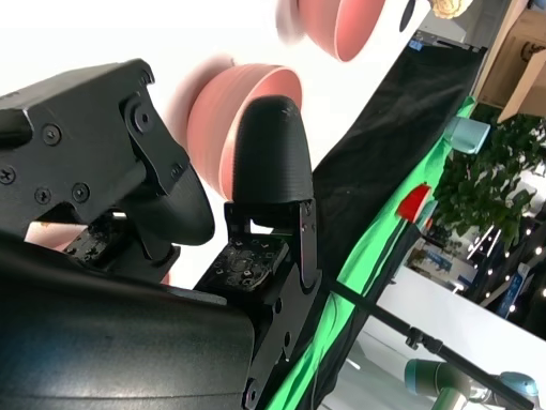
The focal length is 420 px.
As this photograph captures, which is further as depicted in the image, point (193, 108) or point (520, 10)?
point (520, 10)

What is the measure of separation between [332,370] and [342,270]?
0.53 metres

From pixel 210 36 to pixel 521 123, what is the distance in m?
3.35

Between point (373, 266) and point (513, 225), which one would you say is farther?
point (513, 225)

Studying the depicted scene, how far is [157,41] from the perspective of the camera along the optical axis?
0.915 feet

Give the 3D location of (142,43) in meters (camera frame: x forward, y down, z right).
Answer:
(0.269, -0.103, -0.083)

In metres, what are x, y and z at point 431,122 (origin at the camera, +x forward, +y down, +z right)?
(0.970, -0.186, 0.360)

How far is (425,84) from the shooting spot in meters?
0.98

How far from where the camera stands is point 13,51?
20.5 centimetres

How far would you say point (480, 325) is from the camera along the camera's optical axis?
1.71m

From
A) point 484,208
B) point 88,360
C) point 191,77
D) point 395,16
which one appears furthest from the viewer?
point 484,208

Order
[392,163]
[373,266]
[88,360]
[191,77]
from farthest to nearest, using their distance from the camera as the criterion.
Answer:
1. [373,266]
2. [392,163]
3. [191,77]
4. [88,360]

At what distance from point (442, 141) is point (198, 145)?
0.83m

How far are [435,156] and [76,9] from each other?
0.92 m

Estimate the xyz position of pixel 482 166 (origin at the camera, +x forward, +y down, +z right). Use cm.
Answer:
(317.6, -28.5, 156.0)

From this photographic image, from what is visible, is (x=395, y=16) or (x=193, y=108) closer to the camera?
(x=193, y=108)

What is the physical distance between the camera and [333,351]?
128.8 cm

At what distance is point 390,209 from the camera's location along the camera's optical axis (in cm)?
97.5

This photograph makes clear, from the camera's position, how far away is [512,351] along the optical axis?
1.65 m

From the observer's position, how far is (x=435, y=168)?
1.05m

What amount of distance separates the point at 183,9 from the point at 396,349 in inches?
69.66

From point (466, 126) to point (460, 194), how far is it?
2307 mm

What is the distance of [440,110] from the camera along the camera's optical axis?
97.5 cm
